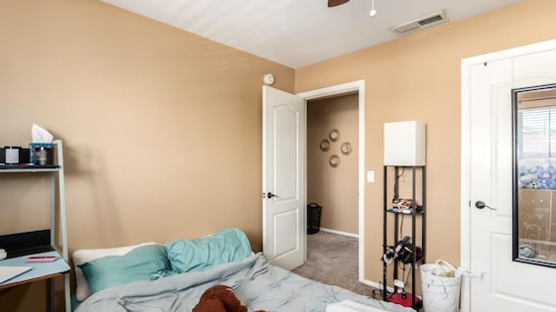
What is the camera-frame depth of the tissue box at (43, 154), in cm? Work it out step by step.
Edge pixels: (29, 154), (54, 154)
True span across the view ~ 15.1 cm
Span in pixels = 54 - 29 = 25 px
Focal length ~ 290 px
Distance = focal length * true span / span in pixels = 290 * 15.1 / 25 = 175.2 cm
